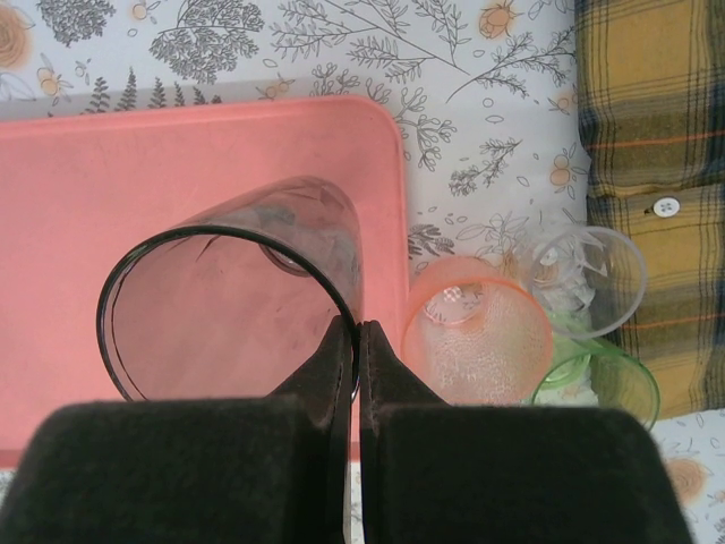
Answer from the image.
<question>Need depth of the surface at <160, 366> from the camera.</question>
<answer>About 6.0 in.</answer>
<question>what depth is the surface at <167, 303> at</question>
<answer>It's 6.2 in away.</answer>
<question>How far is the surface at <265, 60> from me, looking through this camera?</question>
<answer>Its depth is about 11.2 in.</answer>
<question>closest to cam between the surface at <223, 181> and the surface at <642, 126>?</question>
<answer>That would be the surface at <642, 126>.</answer>
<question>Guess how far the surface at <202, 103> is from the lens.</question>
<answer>Depth: 11.6 in.</answer>
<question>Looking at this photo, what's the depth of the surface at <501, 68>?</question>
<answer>The surface at <501, 68> sits about 11.0 in away.</answer>
